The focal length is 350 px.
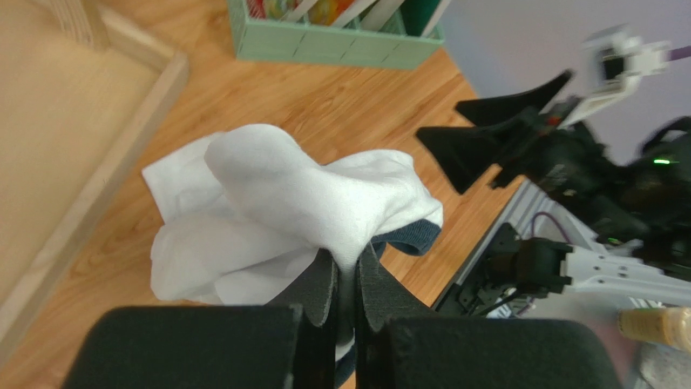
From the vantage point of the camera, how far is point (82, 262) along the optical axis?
391mm

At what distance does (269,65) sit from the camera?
21.05 inches

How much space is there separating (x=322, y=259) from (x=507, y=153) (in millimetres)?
236

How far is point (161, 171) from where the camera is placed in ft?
1.43

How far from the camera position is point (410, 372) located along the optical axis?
32 millimetres

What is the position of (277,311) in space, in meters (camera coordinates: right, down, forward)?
(-0.007, 0.012, 0.036)

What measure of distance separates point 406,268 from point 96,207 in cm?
43.1

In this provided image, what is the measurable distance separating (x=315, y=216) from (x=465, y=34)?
707mm

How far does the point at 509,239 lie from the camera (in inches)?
26.31

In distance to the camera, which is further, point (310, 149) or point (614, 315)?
point (614, 315)

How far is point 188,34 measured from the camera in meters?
0.49

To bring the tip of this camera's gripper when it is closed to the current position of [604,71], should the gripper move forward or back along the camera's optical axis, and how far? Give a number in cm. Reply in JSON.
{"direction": "forward", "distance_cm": 10.7}

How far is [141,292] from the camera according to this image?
1.342 feet

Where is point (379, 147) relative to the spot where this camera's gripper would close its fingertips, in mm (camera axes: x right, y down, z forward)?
(50, -105, 445)

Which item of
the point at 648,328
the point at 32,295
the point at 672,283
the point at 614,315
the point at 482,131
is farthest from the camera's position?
the point at 614,315

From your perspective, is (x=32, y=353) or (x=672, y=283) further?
(x=672, y=283)

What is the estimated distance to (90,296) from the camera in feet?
1.27

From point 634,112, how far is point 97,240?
0.87 metres

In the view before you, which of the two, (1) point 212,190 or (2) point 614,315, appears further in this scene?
(2) point 614,315

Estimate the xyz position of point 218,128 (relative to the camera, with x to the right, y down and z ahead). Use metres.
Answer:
(-0.182, -0.096, 0.484)

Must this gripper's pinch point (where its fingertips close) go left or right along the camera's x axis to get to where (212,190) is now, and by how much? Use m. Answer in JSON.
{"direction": "left", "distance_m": 0.177}

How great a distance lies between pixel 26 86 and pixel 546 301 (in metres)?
0.88

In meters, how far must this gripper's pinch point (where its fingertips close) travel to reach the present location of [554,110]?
0.23

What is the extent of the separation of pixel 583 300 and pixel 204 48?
86.9 centimetres

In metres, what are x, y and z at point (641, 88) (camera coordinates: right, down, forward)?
(0.505, -0.190, 0.602)

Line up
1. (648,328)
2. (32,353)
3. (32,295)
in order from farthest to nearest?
(648,328) → (32,353) → (32,295)

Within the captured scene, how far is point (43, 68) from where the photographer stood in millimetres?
405
